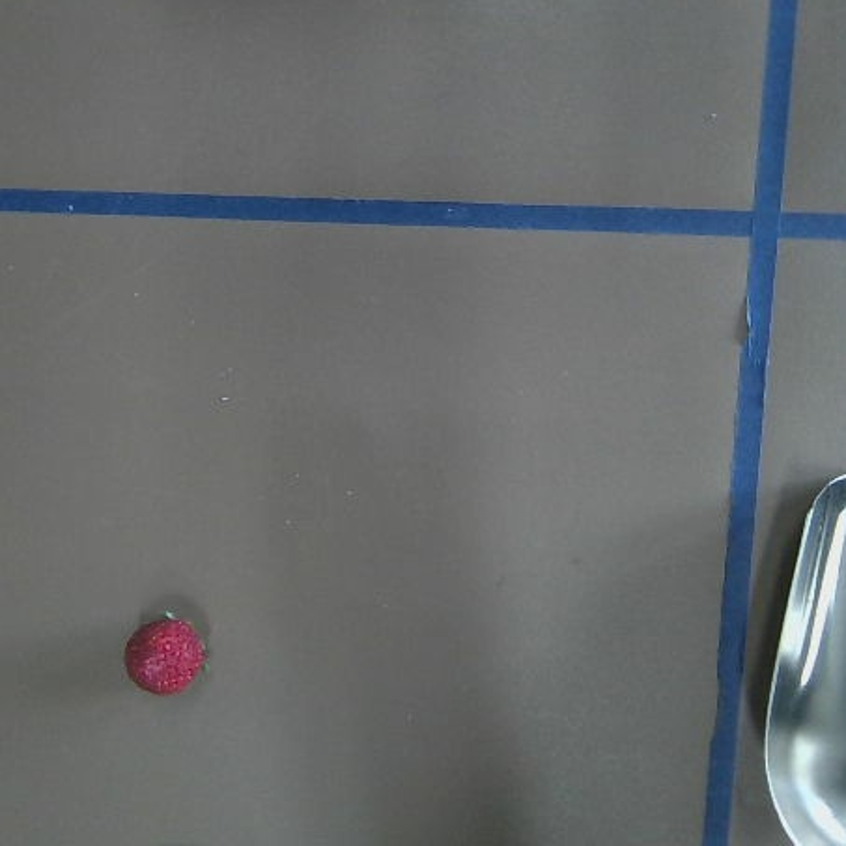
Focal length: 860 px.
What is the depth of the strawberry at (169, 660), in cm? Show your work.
Physical size ≈ 3.2 cm
Opposite edges: (138, 629), (192, 683)
Apparent size = √((192 − 138)² + (683 − 629)²) = 76 px
Depth = focal length × physical size ÷ apparent size = 860 × 3.2 ÷ 76 = 36.2 cm
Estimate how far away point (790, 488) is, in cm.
34.0
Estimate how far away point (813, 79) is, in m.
0.332
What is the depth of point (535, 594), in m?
0.356
